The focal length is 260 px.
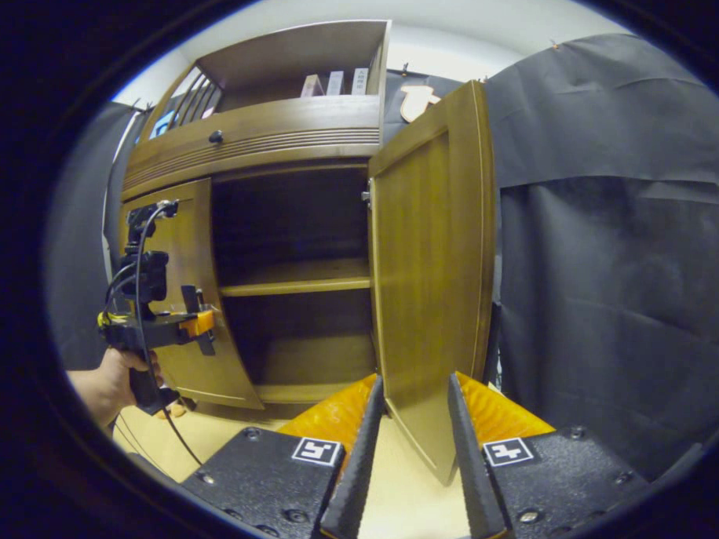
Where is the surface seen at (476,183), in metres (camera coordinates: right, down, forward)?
(0.061, -0.054, 0.118)

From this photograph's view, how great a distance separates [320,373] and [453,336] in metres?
0.512

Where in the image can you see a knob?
(214,136)

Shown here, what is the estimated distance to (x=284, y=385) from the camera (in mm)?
528

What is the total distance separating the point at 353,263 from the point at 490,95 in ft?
3.576

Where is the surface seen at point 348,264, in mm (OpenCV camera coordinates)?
(-25, -12, 574)

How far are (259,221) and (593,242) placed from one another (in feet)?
3.017

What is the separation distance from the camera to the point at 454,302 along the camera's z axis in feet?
0.514

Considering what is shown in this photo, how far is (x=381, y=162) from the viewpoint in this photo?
302 mm

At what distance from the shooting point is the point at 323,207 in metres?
0.673

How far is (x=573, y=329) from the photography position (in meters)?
0.525

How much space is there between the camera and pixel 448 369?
17.5 cm

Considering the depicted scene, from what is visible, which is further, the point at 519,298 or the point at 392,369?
the point at 519,298

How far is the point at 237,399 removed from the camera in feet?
1.503

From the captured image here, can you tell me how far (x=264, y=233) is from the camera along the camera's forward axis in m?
0.670

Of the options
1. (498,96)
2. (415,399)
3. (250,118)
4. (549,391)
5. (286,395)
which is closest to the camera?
(415,399)

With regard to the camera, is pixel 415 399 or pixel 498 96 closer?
pixel 415 399

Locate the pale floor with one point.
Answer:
(397, 516)

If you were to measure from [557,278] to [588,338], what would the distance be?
0.781 ft
